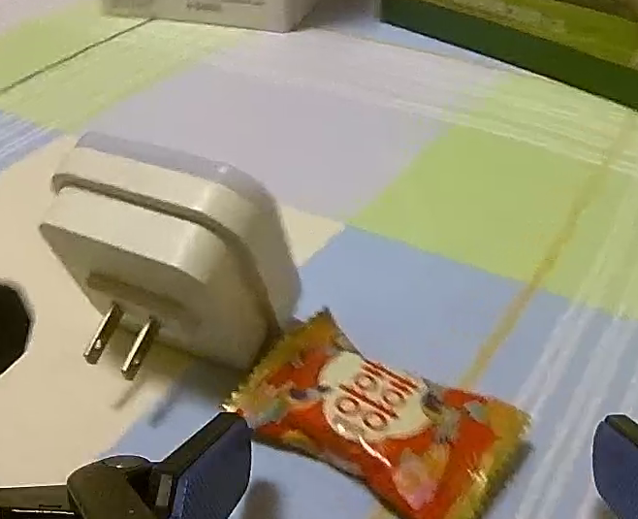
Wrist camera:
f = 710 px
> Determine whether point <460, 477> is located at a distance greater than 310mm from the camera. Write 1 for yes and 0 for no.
0
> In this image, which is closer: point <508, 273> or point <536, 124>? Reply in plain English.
Point <508, 273>.
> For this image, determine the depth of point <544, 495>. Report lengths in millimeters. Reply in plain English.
It's roughly 168mm from the lens.
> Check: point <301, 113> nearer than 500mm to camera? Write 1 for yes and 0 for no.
1
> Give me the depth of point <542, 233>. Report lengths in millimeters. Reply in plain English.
258mm, roughly.
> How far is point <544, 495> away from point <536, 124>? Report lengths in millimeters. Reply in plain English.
It comes to 204mm.
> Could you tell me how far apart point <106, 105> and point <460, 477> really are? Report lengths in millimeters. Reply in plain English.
Just about 255mm.
